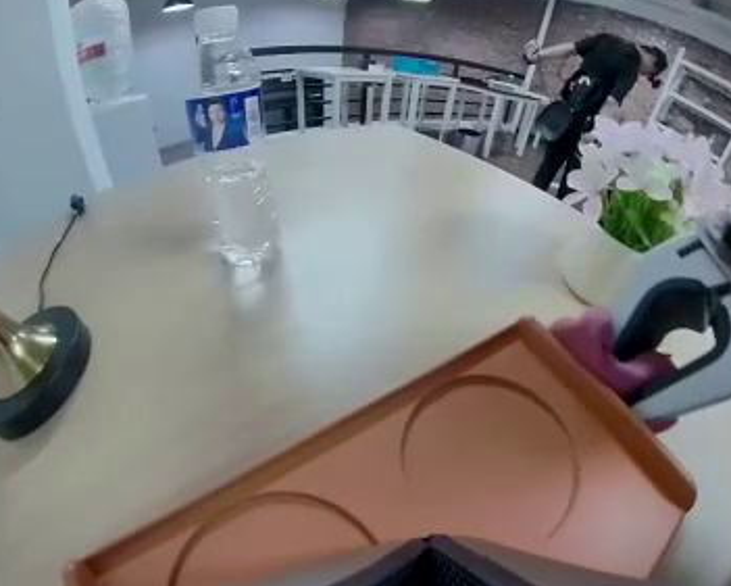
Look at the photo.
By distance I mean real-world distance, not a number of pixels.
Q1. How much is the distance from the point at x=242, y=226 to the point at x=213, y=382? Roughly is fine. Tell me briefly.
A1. About 0.15m.

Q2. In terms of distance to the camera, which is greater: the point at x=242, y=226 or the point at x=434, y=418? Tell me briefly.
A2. The point at x=242, y=226, it's more distant.

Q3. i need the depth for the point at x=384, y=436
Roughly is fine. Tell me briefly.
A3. That's 0.12m.

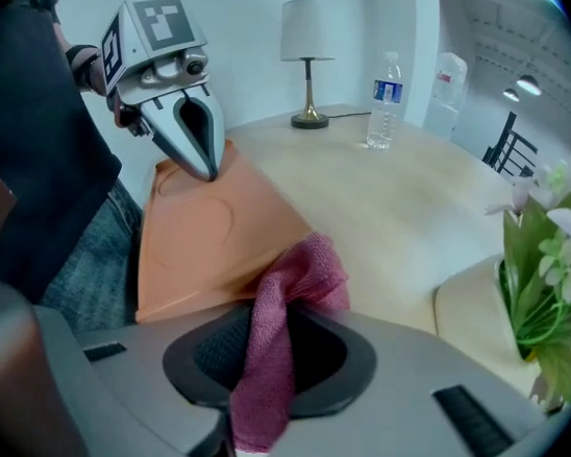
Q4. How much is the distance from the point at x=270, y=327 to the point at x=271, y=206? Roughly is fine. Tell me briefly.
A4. About 0.09m.

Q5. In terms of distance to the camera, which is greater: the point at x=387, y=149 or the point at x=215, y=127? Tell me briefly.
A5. The point at x=387, y=149, it's more distant.

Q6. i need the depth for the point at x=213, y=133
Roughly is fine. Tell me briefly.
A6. That's 0.15m.

